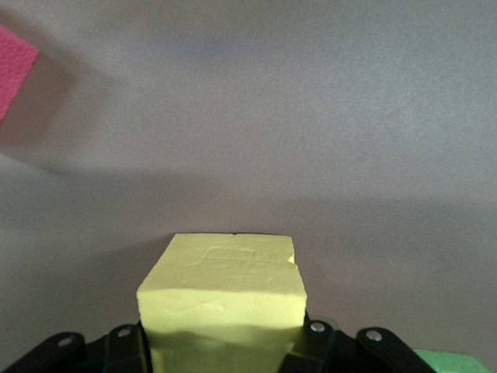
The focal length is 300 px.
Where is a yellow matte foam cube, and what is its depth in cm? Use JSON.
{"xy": [221, 298], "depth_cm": 10.2}
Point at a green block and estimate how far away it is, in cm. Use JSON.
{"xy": [443, 361], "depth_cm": 17.6}
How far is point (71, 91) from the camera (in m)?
0.16
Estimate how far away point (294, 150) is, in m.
0.17
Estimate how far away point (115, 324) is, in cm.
17.9
